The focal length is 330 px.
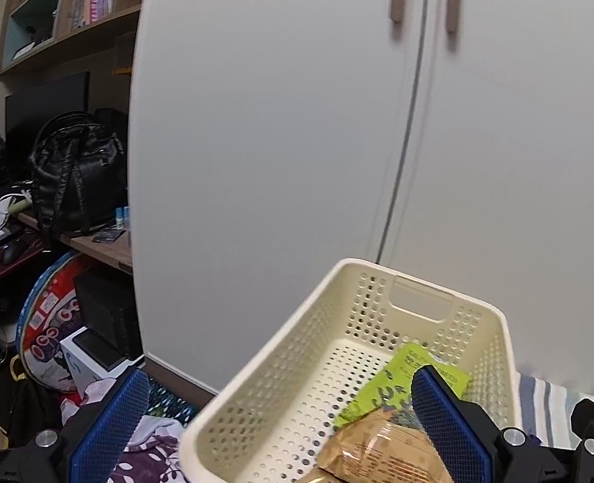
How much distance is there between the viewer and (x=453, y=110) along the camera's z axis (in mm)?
314

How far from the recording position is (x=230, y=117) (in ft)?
1.383

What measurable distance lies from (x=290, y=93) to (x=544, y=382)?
20.70 inches

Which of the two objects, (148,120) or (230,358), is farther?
(230,358)

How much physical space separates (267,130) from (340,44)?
0.148 metres

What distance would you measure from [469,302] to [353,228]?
0.168 metres

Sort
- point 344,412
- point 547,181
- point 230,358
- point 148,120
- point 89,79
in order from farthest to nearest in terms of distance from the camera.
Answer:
point 89,79
point 230,358
point 148,120
point 547,181
point 344,412

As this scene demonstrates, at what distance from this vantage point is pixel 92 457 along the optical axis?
0.056 metres

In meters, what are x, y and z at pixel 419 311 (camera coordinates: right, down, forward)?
(0.138, 0.075, 0.339)

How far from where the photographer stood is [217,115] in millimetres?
429

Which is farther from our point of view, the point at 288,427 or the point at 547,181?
the point at 547,181

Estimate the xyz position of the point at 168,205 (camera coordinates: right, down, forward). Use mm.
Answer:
(-212, -64, 514)

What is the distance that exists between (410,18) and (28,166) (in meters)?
0.874

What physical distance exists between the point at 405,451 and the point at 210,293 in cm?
42.8

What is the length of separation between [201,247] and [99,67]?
109.9cm

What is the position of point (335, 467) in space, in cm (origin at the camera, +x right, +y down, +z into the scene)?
(2.8, 14.9, 17.9)

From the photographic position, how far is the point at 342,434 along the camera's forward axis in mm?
194

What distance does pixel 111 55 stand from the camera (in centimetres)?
98.1

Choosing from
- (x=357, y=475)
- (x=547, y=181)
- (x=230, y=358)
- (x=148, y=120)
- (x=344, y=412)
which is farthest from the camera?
(x=230, y=358)

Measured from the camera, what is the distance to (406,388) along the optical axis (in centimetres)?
27.2

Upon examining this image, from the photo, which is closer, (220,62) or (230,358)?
(220,62)

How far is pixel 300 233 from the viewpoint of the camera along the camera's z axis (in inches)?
17.20

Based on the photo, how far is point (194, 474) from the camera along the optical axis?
0.116 m
